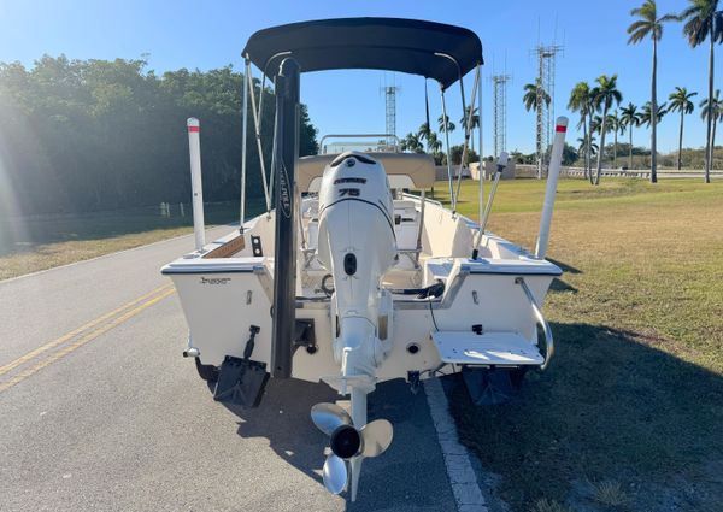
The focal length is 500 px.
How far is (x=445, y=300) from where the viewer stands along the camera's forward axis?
321 centimetres

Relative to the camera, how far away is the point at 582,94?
49.7m

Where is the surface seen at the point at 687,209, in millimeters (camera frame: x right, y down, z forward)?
(12661, -1825, 19484)

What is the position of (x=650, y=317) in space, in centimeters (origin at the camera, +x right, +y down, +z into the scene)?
(321, 68, 557)

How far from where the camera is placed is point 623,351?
4.62 metres

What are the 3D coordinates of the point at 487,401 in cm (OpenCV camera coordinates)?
(74, 85, 294)

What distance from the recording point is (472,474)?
2910 millimetres

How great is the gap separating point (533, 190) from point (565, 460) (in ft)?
129

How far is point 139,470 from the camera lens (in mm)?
3078

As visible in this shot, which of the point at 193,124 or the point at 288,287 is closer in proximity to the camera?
the point at 288,287

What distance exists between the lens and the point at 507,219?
59.9 ft

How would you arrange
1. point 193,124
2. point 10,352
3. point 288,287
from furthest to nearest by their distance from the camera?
point 10,352 > point 193,124 > point 288,287

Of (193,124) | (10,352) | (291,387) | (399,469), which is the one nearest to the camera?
(399,469)

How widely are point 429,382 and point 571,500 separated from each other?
5.92 ft

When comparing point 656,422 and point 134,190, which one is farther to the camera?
point 134,190

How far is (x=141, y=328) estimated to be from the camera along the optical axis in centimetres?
605

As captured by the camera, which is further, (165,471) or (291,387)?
(291,387)

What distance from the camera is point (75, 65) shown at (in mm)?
32438

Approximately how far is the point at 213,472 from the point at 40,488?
986 millimetres

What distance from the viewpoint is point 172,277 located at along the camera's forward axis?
3.19 m

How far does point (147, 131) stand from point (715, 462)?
3278 centimetres

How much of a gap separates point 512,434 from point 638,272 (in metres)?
5.67

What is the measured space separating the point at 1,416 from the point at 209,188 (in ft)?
113
